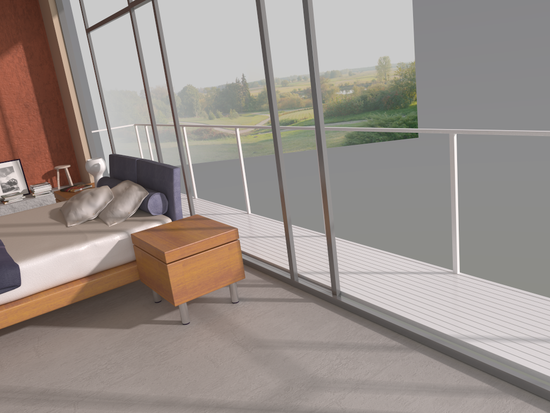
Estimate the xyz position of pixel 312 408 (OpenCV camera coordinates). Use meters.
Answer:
(0.18, 0.98, 2.31)

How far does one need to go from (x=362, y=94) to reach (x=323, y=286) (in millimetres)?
21004

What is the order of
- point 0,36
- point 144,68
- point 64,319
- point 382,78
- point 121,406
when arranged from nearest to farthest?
point 121,406
point 64,319
point 144,68
point 0,36
point 382,78

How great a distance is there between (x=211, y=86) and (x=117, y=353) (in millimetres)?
21659

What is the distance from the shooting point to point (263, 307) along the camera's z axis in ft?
11.1

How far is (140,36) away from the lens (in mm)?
23010

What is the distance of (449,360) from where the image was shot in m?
2.53

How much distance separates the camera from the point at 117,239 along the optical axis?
3.60 metres

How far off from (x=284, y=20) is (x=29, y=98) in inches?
681

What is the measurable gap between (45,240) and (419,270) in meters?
2.83

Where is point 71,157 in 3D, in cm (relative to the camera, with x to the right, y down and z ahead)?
(-329, -80, 772)

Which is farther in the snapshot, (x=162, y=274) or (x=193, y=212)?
(x=193, y=212)

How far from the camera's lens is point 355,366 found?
2.59m

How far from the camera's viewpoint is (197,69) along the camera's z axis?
23.3 meters

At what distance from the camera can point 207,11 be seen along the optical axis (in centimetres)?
2253

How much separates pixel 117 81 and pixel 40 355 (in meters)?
22.6

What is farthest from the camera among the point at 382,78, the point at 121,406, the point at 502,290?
the point at 382,78

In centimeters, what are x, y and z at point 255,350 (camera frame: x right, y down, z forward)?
(-11, 86, 286)

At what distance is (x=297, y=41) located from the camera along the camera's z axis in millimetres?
22676

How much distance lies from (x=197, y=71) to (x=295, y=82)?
4.79 metres

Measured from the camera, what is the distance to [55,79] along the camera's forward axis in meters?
7.41

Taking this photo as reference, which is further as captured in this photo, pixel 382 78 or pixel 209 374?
pixel 382 78
